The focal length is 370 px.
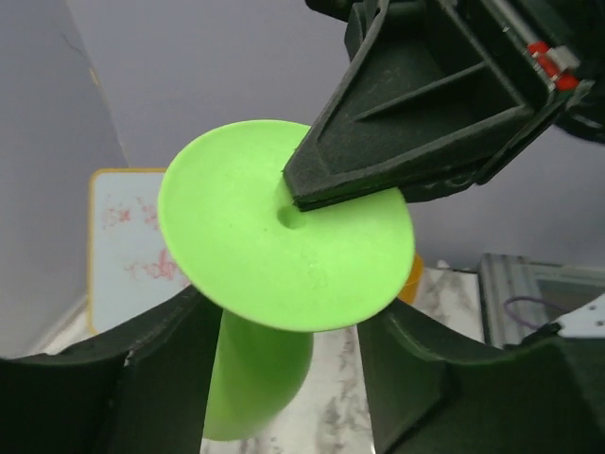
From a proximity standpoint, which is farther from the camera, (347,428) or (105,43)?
(105,43)

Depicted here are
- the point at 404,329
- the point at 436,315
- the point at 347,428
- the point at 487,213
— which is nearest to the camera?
the point at 404,329

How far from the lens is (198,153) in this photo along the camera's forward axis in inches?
4.36

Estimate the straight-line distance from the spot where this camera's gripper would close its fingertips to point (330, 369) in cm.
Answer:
45.4

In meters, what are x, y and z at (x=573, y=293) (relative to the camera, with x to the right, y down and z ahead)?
(0.468, 0.108, 0.640)

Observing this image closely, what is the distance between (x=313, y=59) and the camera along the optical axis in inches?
22.73

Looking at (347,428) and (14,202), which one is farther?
(14,202)

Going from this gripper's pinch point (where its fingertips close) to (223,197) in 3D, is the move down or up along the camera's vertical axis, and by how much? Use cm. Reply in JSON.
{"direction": "up", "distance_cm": 2.9}

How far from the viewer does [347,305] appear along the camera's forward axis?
0.096 meters

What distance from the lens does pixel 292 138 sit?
124mm

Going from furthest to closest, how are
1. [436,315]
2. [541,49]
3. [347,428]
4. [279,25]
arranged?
[436,315], [279,25], [347,428], [541,49]

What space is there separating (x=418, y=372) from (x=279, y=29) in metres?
0.601

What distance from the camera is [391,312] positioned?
9.8 cm

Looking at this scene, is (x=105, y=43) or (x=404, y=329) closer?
(x=404, y=329)

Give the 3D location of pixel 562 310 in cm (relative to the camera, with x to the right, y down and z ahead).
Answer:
(42.8, 13.1, 60.9)

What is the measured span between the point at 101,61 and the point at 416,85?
2.369 feet

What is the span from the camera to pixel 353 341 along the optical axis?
59.5 cm

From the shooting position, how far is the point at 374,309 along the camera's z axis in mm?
97

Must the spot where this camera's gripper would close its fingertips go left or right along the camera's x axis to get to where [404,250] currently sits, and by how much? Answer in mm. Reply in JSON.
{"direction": "right", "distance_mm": 36}

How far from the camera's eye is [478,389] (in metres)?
0.047

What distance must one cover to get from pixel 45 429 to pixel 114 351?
0.021 m

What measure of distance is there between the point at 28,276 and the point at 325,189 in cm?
69.0

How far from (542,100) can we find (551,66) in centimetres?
1.0

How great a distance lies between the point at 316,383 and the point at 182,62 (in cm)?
57.0

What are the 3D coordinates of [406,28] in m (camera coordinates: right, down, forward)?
(0.038, -0.077, 0.139)

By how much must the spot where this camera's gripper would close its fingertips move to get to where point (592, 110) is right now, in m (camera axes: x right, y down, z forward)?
(0.156, -0.082, 0.041)

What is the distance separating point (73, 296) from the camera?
2.302 feet
